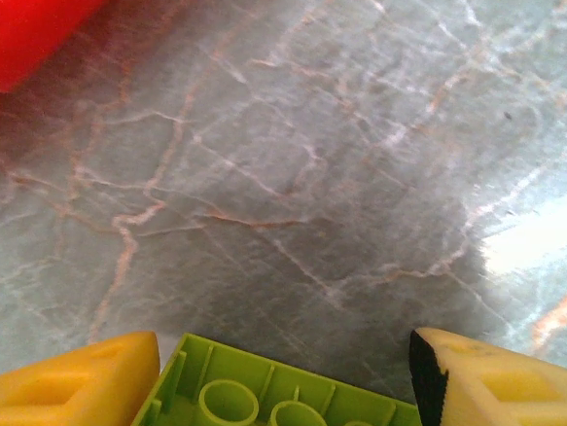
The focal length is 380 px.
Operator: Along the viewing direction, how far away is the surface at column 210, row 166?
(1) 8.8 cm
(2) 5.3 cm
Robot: 1
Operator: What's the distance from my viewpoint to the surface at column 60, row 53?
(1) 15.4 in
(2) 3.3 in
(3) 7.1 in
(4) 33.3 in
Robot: 2
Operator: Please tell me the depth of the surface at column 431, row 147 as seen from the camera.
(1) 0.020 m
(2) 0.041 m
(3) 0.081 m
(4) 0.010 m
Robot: 3
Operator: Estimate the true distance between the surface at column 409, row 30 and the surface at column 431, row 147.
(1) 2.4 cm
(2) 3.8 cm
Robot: 1
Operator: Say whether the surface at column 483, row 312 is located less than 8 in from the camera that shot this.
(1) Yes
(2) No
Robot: 1
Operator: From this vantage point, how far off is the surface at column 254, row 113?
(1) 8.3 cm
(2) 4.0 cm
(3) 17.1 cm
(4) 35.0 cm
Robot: 1
